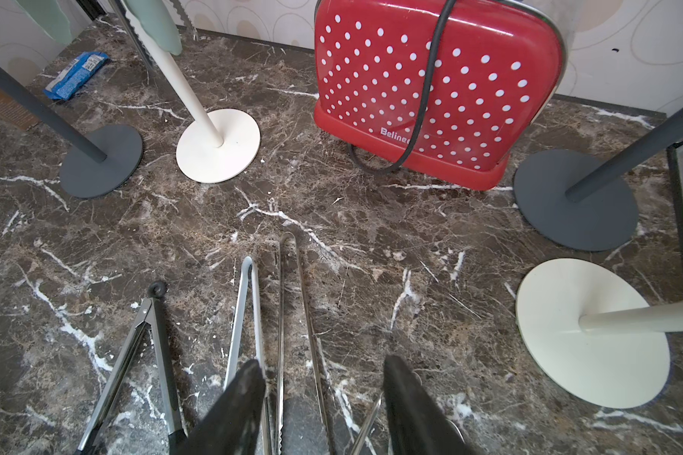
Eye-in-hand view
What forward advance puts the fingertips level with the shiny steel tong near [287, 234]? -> ~9.6 in
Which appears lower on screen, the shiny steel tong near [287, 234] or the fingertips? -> the fingertips
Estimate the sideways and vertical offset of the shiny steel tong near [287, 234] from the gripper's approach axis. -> left by 2.0 in and down by 3.0 in
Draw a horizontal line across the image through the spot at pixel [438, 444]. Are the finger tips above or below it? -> above
